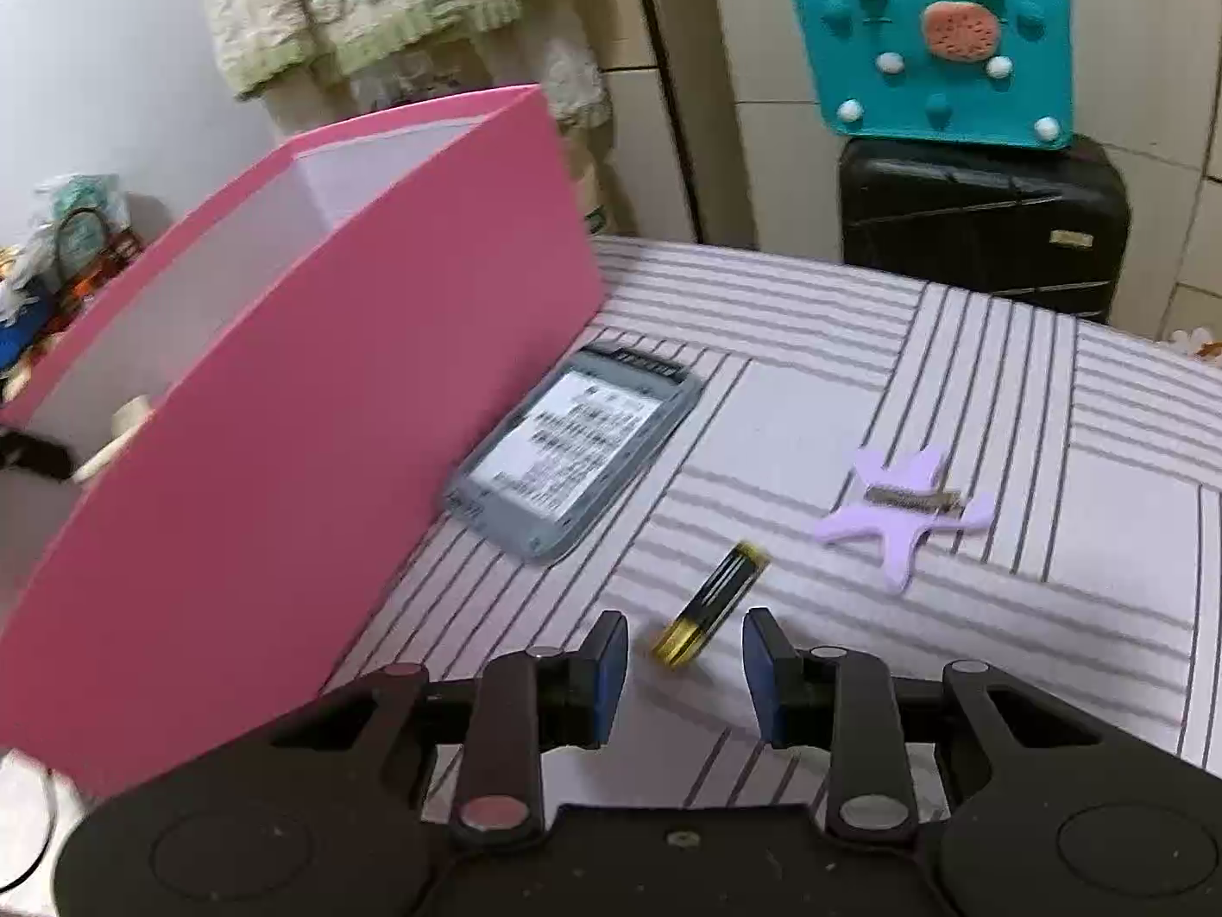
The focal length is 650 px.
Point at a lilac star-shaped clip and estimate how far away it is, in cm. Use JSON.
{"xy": [897, 514], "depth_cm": 19.0}
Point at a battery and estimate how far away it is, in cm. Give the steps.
Position in the image: (713, 601)
Opposite edges: (663, 664), (758, 549)
Apparent span = √((758 − 663)² + (664 − 549)²) = 149 px
Physical span ≈ 4.6 cm
Distance from the camera = focal length × physical span / apparent span = 650 × 4.6 / 149 = 20.1 cm
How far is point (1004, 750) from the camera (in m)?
0.06
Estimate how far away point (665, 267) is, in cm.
31.3
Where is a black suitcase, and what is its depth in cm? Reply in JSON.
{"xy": [984, 220], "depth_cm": 62.6}
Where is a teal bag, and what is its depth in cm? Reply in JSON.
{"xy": [942, 32], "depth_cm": 49.6}
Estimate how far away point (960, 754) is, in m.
0.07
